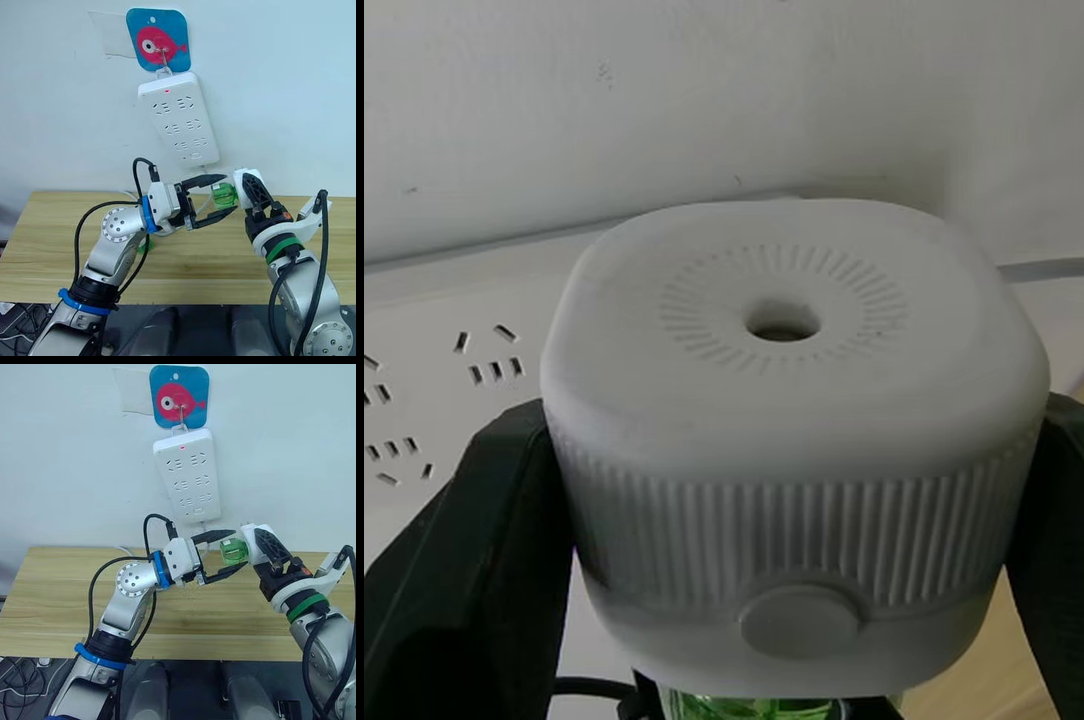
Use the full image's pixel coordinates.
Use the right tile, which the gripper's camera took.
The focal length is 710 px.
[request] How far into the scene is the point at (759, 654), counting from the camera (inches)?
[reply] 3.2 inches
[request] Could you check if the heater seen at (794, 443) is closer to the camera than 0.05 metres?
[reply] Nope
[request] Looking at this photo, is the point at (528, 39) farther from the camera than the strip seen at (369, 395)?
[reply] Nope
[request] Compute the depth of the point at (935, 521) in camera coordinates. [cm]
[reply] 7.2 centimetres
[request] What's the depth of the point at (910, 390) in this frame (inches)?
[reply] 2.8 inches
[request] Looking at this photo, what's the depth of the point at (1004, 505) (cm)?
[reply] 7.7 centimetres
